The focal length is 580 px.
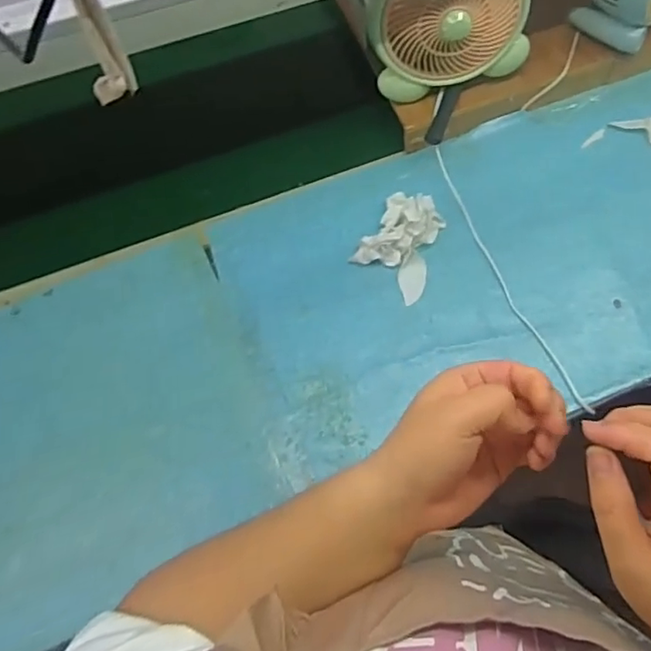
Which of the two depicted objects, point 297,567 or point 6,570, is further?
point 6,570

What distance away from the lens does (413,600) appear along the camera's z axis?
1.029ft

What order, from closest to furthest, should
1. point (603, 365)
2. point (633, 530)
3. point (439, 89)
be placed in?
point (633, 530) → point (603, 365) → point (439, 89)

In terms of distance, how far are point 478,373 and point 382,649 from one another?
5.70 inches

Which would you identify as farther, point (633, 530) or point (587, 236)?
point (587, 236)

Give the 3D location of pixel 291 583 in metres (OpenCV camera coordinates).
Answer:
(-0.015, 0.134, 0.344)

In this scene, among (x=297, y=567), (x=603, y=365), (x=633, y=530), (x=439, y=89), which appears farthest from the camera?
(x=439, y=89)

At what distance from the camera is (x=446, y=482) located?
32.3 centimetres

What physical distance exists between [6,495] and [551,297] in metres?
0.703

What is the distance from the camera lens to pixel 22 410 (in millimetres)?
811

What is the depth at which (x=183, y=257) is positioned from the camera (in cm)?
84.7

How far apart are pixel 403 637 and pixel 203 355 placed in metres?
0.546

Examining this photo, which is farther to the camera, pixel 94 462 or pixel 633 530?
pixel 94 462

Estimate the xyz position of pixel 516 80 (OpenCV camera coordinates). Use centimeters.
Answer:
(28.8, -36.9, 79.2)

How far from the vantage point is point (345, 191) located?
32.66 inches

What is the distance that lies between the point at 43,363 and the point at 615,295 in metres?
0.760

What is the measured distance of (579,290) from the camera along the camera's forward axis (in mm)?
747

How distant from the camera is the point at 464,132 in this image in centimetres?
83.9

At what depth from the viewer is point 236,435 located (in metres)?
0.751

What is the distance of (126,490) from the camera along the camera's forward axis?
2.474 feet

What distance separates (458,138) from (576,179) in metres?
0.188

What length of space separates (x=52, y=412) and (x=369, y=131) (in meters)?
0.829

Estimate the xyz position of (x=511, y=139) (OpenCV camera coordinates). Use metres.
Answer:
(0.288, -0.287, 0.829)
